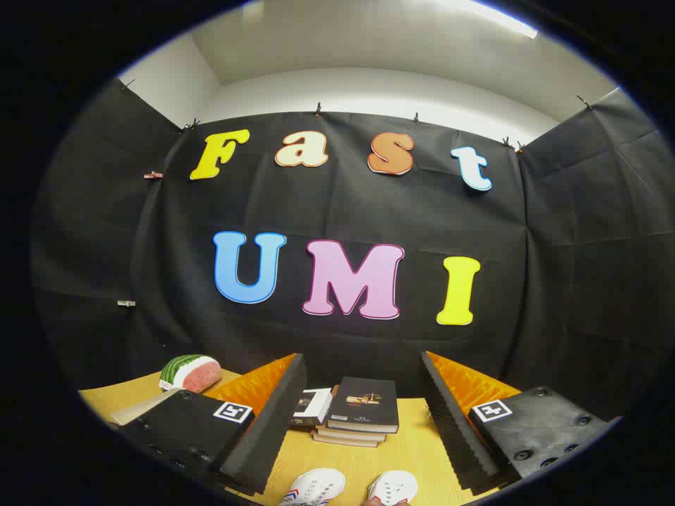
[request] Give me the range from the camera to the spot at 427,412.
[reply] 20.2 inches, roughly.
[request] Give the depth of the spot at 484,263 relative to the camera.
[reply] That's 33.0 inches.
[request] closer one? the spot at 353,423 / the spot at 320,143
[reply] The spot at 353,423 sits closer.
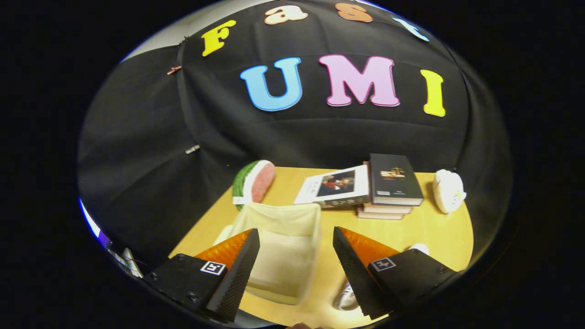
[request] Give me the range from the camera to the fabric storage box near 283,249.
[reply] 15.8 inches, roughly.
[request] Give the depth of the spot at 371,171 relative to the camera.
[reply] That's 18.9 inches.
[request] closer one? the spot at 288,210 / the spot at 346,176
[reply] The spot at 288,210 sits closer.
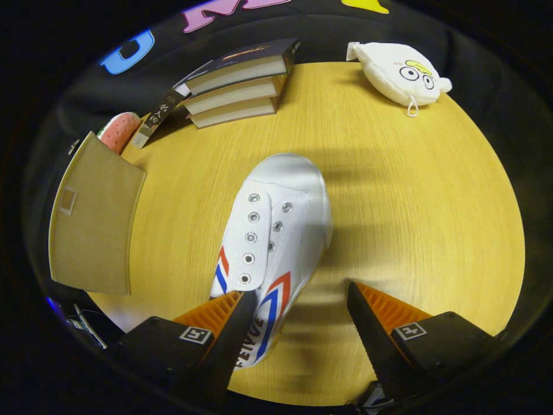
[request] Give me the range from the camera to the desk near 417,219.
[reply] 6.0 inches, roughly.
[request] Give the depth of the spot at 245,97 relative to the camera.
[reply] That's 9.7 inches.
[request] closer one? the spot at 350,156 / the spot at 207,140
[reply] The spot at 350,156 sits closer.
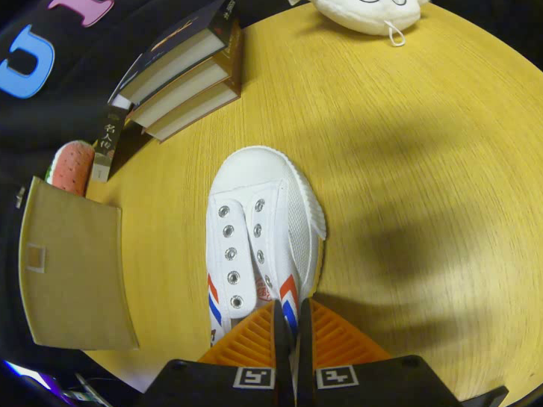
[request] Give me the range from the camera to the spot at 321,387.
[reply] 2.1 inches, roughly.
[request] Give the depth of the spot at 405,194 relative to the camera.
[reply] That's 6.2 inches.
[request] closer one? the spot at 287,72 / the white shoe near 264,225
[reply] The white shoe near 264,225 sits closer.
